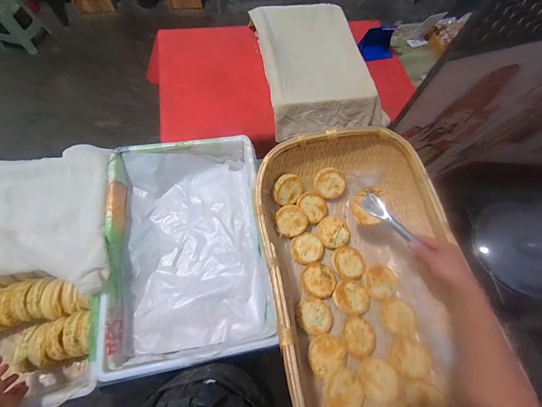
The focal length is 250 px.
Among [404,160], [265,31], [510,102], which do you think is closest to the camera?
[404,160]

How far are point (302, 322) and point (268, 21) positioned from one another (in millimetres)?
1273

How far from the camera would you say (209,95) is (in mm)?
1145

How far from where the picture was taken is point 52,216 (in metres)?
0.675

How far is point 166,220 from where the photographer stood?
0.795m

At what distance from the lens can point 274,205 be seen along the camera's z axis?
0.761 m

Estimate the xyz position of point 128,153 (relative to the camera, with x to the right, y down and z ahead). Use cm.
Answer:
(-43.0, -15.1, 76.8)

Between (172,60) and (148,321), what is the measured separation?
43.36 inches

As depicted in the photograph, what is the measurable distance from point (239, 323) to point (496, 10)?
859 millimetres

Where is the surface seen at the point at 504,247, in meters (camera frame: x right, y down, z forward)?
(1.216, 0.230, 1.326)

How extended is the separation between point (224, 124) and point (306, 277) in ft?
2.409

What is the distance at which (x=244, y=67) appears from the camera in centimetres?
126.1

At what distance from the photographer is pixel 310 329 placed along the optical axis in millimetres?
669

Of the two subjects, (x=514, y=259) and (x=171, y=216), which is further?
(x=514, y=259)

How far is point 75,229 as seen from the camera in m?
0.663

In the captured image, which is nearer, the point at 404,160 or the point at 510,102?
the point at 404,160

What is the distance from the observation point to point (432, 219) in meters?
0.679

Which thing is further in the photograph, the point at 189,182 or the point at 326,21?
the point at 326,21

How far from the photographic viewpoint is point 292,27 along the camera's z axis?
1.207 m

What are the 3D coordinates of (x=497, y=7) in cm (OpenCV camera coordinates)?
(40.1, -34.6, 44.9)

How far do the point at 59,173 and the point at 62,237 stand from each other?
7.61 inches

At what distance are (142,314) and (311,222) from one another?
0.533m

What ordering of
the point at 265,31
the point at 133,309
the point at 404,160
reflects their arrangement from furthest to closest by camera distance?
the point at 265,31
the point at 404,160
the point at 133,309
